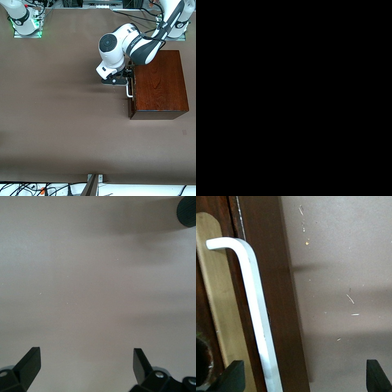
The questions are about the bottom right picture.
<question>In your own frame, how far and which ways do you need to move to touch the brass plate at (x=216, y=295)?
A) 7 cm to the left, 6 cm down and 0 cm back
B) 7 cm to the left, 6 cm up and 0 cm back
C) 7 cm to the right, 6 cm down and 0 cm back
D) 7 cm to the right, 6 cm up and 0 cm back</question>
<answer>B)</answer>
